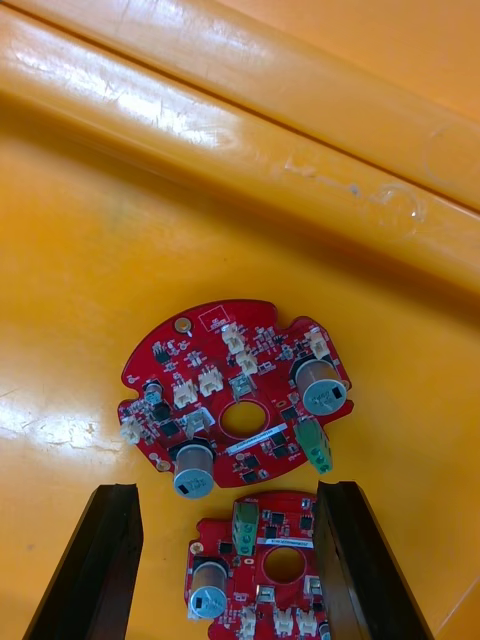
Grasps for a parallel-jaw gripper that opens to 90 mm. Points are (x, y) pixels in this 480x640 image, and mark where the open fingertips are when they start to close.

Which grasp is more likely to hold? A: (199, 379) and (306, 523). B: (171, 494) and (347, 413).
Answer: B

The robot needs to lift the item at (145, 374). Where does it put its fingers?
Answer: [[166, 290], [274, 465]]

